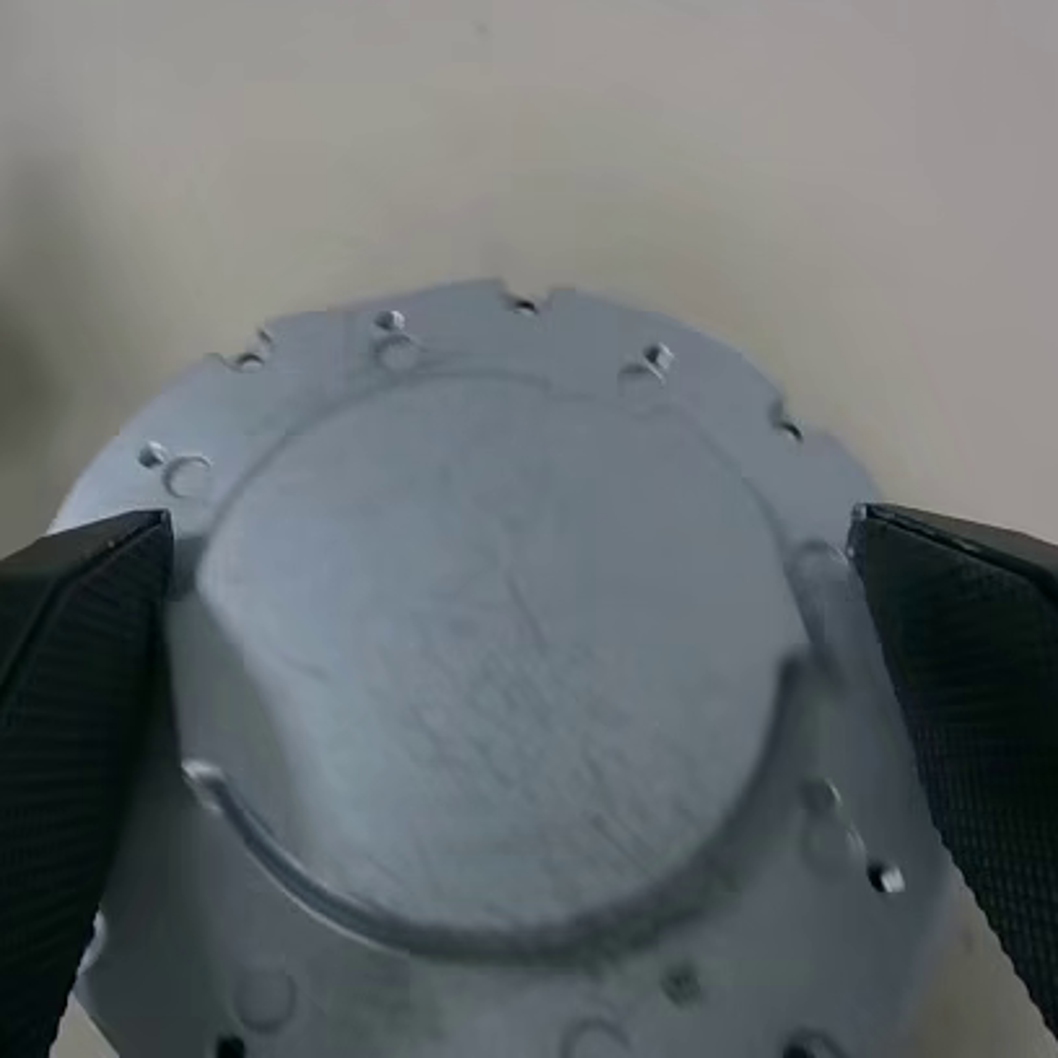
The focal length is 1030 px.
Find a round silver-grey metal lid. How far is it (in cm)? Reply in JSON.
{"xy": [540, 753], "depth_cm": 8.3}
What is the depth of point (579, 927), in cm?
7.7
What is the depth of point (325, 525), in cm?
9.7
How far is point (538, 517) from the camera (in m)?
0.095
